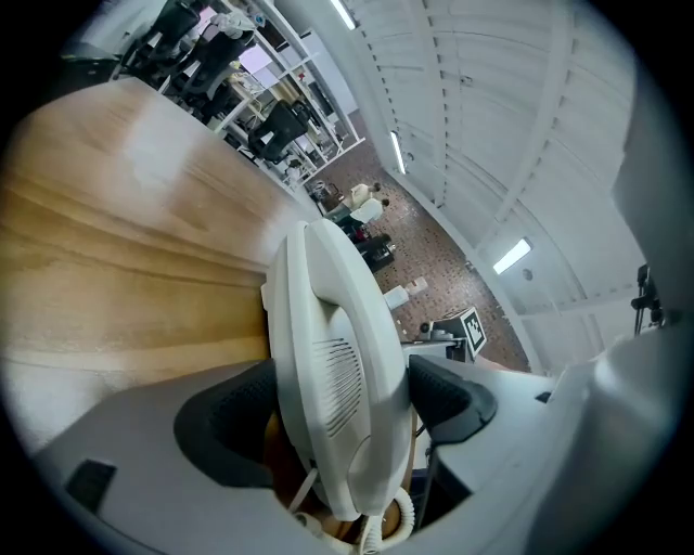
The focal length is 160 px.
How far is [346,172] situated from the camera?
502.0 centimetres

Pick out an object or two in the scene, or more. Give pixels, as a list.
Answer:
- handset (374, 361)

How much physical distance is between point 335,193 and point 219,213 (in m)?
5.300

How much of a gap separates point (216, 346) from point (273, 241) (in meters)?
0.150

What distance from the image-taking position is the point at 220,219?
0.429 ft

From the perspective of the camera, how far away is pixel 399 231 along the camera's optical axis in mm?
3798

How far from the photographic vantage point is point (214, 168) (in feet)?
0.501

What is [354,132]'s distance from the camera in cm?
267.7

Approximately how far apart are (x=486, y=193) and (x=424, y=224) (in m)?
1.633

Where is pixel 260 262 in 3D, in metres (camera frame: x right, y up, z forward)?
(-0.085, 0.012, 0.155)

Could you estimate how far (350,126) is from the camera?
100.39 inches

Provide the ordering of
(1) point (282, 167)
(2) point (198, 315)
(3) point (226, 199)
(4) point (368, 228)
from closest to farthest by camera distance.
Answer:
(2) point (198, 315), (3) point (226, 199), (1) point (282, 167), (4) point (368, 228)

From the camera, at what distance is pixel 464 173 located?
2.206 m

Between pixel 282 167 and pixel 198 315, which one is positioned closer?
pixel 198 315

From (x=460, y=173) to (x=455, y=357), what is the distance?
3.458 metres

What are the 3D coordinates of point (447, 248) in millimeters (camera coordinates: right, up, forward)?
(2247, 580, 3257)

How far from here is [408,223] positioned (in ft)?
12.344

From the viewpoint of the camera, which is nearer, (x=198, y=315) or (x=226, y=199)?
(x=198, y=315)
